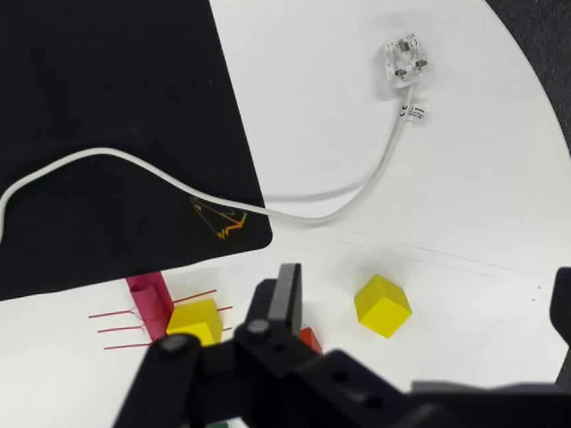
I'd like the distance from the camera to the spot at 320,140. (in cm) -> 51.0 centimeters
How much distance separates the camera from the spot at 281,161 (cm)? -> 52.0 centimeters
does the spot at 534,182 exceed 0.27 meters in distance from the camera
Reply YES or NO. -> YES
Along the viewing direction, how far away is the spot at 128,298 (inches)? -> 23.6 inches
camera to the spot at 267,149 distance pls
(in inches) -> 20.3 inches
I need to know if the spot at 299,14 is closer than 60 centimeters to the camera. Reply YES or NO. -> YES
